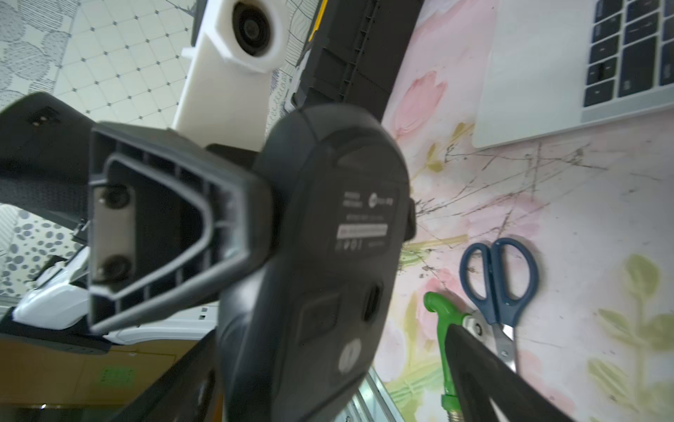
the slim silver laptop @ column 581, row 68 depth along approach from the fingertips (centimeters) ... 17.3
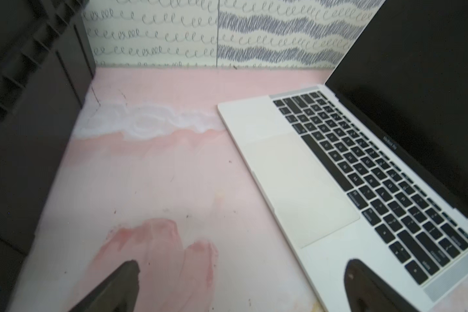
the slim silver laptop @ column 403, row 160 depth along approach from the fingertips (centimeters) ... 20.7
